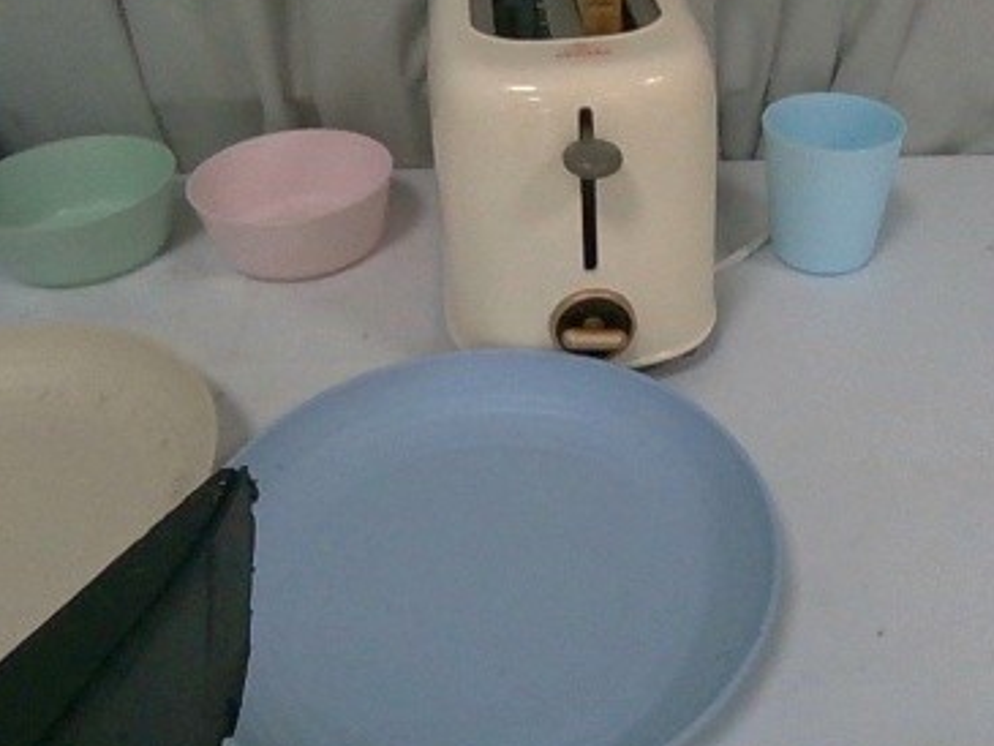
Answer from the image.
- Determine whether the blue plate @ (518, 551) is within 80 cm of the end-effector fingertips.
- yes
